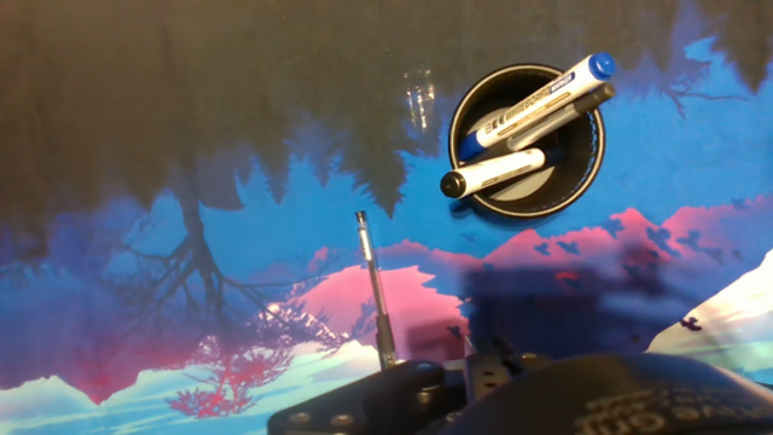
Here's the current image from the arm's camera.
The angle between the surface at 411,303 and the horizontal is 0 deg.
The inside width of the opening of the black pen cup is 8 cm.
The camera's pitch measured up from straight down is 7 deg.
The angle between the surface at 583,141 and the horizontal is 89 deg.
